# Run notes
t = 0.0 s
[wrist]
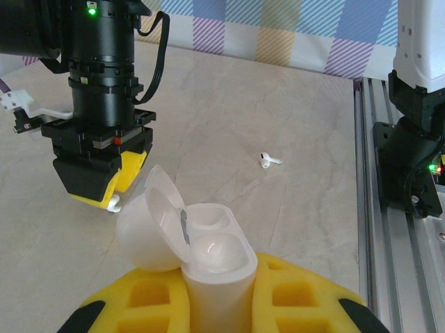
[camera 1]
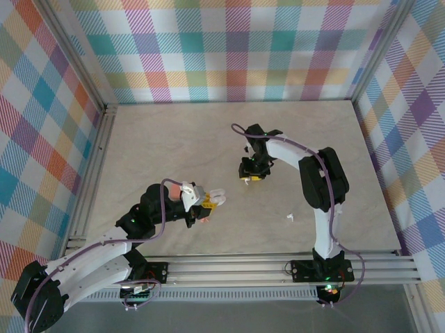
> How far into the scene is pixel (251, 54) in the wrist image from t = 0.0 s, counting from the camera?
702 mm
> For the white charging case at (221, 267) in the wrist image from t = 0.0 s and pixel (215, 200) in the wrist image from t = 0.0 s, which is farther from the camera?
pixel (215, 200) in the wrist image from t = 0.0 s
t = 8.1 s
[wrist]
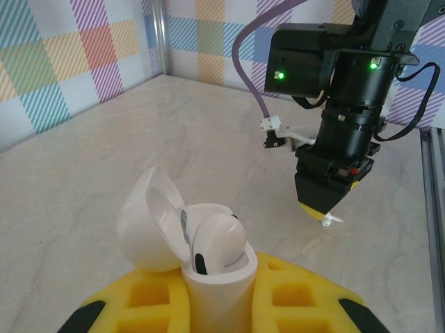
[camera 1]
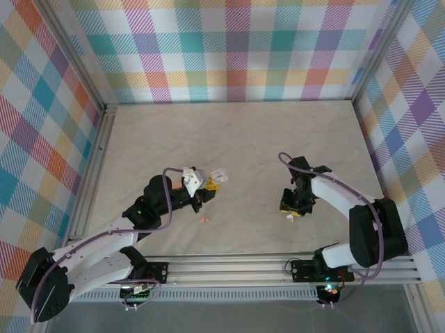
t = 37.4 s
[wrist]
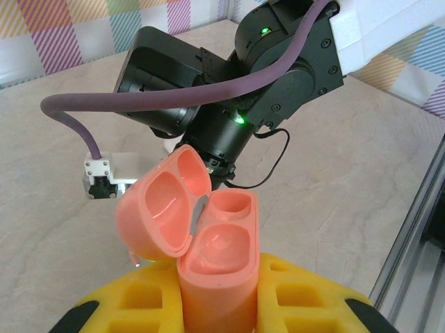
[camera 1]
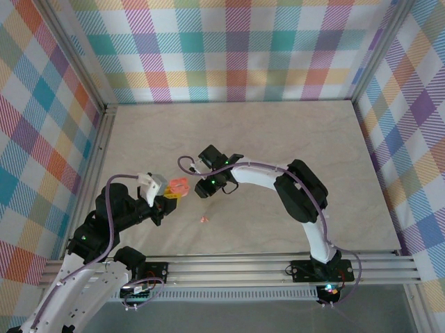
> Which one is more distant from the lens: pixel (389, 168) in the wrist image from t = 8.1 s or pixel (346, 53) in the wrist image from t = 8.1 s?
pixel (389, 168) in the wrist image from t = 8.1 s
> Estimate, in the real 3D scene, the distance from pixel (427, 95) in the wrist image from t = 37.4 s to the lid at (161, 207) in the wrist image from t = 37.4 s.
810 mm
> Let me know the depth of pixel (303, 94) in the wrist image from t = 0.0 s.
563 mm
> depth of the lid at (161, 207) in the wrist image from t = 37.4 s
77 mm
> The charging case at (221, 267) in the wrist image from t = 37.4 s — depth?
70 mm
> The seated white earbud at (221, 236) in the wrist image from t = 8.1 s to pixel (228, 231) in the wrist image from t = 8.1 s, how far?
2 mm
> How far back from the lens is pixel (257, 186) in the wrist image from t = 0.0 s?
364 mm
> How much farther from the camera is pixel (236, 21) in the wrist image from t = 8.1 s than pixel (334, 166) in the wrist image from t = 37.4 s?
203 mm
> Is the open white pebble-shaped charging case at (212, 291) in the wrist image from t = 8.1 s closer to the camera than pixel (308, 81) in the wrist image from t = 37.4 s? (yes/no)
yes
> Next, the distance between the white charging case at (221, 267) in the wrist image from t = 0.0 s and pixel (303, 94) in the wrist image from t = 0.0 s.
550 mm
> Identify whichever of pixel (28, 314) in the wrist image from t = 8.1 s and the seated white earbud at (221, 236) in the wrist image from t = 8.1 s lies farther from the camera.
pixel (28, 314) in the wrist image from t = 8.1 s
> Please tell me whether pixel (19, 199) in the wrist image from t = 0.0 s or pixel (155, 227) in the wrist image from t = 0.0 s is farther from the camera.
pixel (19, 199) in the wrist image from t = 0.0 s
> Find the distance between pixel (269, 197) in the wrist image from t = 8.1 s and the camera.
422 mm
